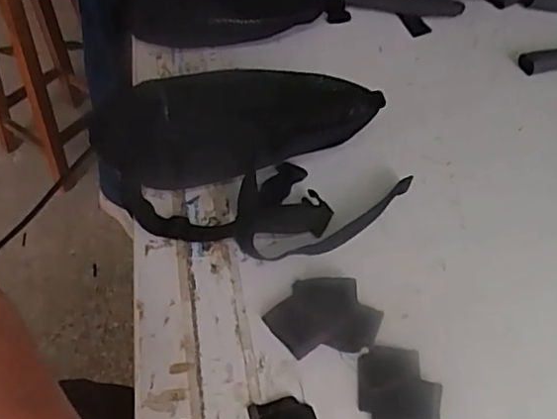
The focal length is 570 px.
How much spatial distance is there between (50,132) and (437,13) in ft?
3.759

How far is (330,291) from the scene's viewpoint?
50.4 cm

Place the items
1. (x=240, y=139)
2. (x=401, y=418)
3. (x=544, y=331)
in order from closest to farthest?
(x=401, y=418)
(x=544, y=331)
(x=240, y=139)

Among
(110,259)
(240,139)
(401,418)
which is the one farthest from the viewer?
(110,259)

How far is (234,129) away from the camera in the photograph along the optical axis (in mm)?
577

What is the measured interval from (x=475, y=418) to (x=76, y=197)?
1.374 meters

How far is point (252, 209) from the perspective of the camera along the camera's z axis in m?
0.550

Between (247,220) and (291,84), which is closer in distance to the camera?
(247,220)

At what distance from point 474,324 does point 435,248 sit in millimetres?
80

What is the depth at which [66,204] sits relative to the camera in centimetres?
158.6

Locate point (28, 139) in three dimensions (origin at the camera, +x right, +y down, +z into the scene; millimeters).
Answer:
(-744, -209, 1630)

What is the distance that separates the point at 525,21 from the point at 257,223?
1.639 ft

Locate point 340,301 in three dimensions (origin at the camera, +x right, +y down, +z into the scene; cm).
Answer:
(5.2, 7.8, 49.7)

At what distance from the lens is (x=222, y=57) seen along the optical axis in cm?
72.7

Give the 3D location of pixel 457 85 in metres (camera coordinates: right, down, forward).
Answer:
(0.215, -0.151, 0.706)

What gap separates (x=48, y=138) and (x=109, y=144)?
3.604ft

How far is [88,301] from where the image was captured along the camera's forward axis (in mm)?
1377

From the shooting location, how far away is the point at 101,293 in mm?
1405

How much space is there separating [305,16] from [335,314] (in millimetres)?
454

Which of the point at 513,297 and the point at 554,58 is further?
the point at 554,58

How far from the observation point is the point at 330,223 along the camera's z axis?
0.531m

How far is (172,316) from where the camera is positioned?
49.2 centimetres
